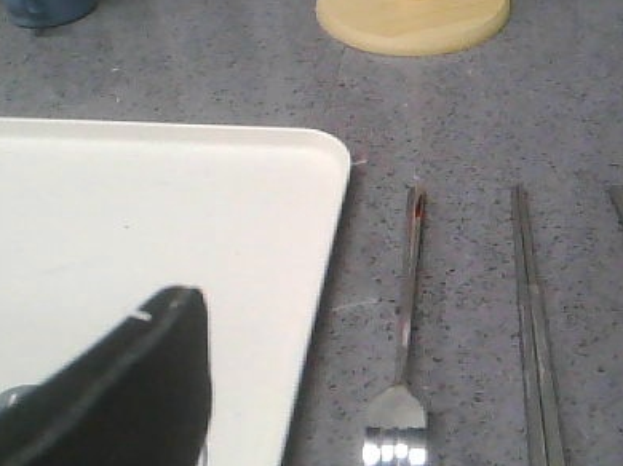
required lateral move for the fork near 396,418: left
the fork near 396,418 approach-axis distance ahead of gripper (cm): 15.9
